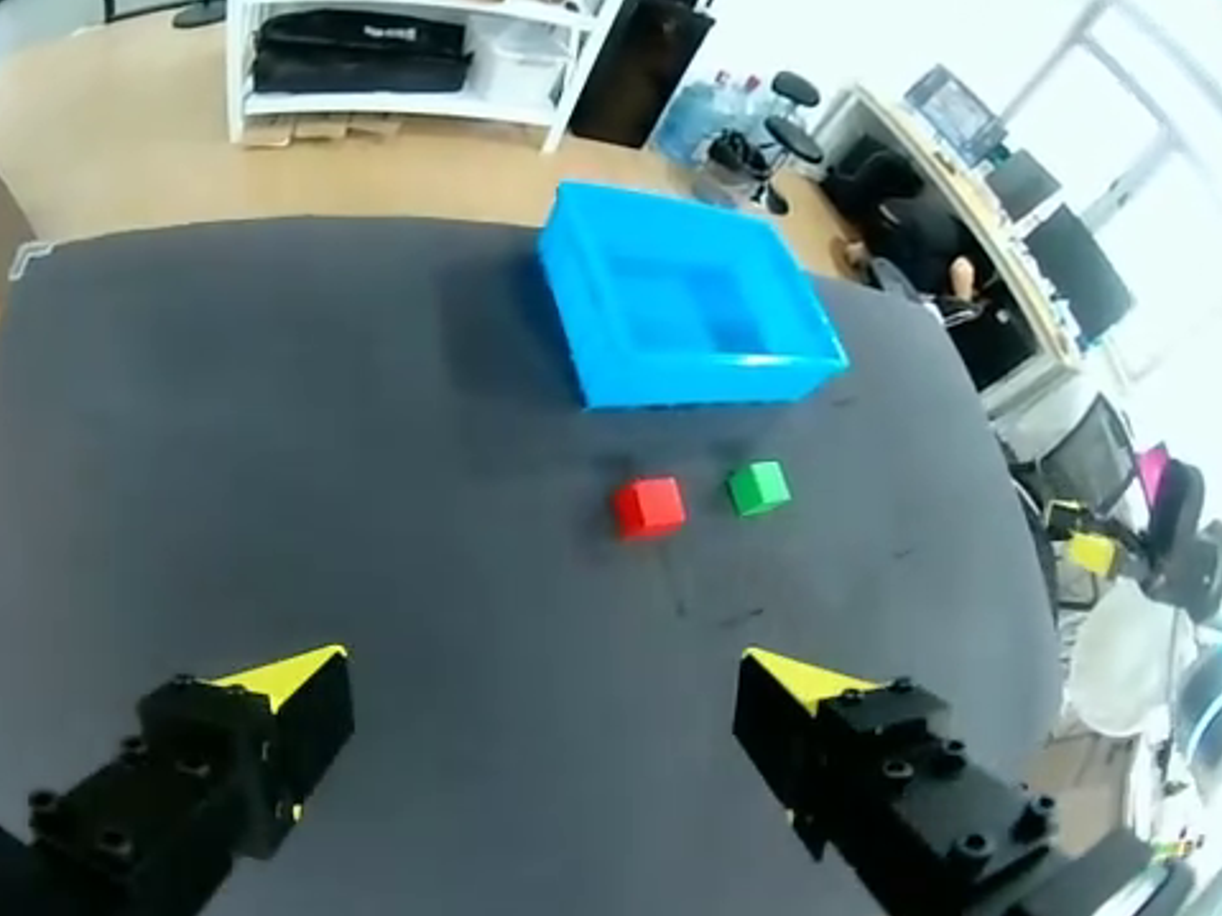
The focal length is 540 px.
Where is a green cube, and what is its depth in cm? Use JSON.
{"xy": [758, 488], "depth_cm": 35.5}
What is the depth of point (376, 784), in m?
0.227
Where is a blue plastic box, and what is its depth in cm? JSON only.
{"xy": [684, 302], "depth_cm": 45.0}
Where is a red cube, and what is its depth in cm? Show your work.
Position in the image: (651, 501)
Edge pixels: (618, 515), (680, 499)
Apparent size = sqrt((680 - 618)^2 + (515 - 499)^2) = 64 px
Real size: about 4.0 cm
Depth = focal length * real size / apparent size = 540 * 4.0 / 64 = 33.8 cm
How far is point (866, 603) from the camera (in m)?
0.383
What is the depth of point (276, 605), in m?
0.250
